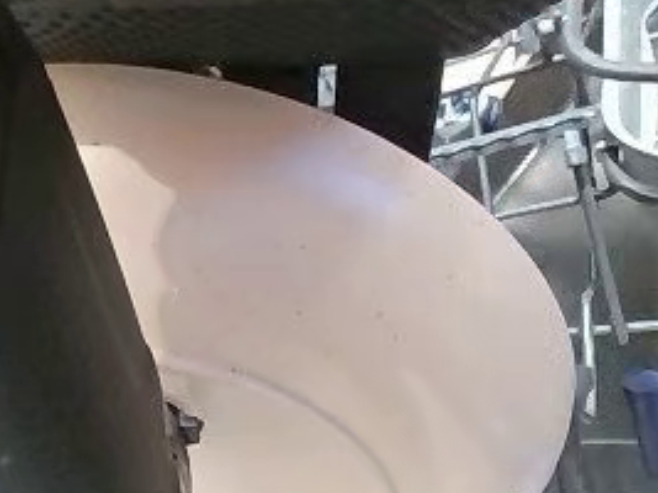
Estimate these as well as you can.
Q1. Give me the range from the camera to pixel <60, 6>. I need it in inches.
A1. Approx. 2.8 inches.

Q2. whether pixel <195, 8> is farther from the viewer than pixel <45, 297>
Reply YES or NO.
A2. YES.

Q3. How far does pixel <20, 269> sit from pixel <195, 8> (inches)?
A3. Approx. 1.5 inches.

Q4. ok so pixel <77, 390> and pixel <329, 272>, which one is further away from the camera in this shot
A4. Pixel <329, 272>.

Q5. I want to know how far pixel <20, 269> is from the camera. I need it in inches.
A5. Approx. 2.0 inches.

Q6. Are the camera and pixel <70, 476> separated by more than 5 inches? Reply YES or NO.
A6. NO.

